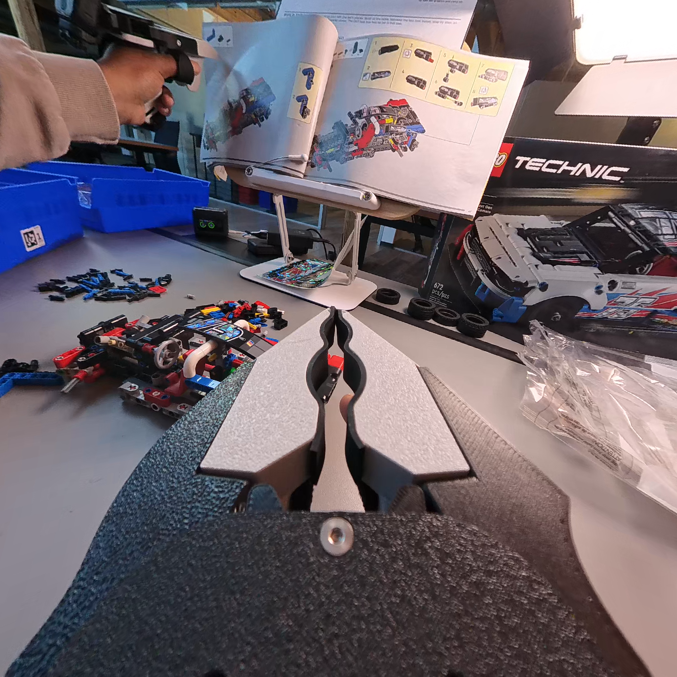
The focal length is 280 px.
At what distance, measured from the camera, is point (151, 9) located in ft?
13.452

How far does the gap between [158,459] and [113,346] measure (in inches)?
9.41

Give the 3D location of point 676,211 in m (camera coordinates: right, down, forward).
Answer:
(0.362, -0.137, 0.304)

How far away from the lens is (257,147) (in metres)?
0.420

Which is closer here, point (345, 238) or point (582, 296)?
point (582, 296)

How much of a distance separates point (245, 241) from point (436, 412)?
71.8cm

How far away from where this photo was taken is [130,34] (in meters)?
0.332

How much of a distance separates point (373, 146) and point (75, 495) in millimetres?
455

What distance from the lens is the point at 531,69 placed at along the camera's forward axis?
0.417 metres

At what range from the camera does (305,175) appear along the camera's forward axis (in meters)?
0.414

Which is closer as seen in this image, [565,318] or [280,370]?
[280,370]

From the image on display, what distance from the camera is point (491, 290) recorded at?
0.445 meters

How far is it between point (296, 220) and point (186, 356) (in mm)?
4694

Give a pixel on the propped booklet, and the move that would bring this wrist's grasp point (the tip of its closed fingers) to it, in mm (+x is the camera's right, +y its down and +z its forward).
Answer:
(414, 121), offset (98, -266, 214)

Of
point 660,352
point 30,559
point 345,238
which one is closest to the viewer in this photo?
point 30,559

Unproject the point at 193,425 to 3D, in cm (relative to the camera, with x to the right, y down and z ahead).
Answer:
(-3.8, 2.3, 7.5)

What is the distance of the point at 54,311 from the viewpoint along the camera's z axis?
0.332 meters

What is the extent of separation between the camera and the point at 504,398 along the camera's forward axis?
1.053ft
